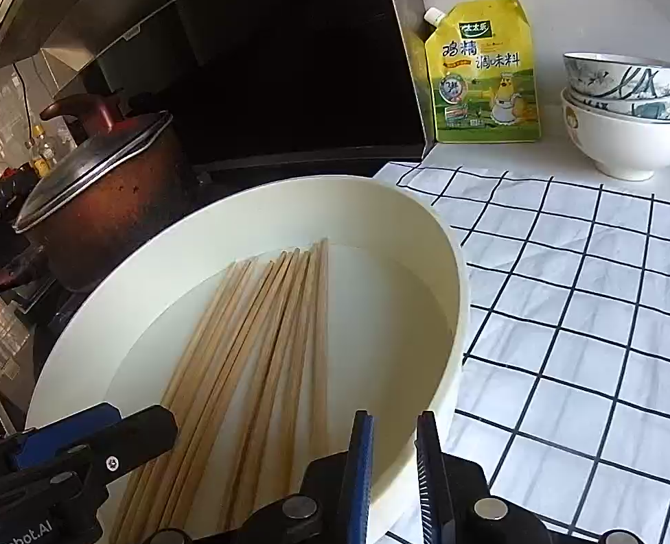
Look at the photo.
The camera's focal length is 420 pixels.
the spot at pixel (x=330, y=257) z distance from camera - 31.9 cm.
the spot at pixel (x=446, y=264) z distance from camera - 21.1 cm.
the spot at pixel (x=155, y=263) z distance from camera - 33.4 cm.
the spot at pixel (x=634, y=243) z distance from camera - 26.4 cm.
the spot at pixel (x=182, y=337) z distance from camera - 31.1 cm.
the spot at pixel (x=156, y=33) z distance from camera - 55.1 cm.
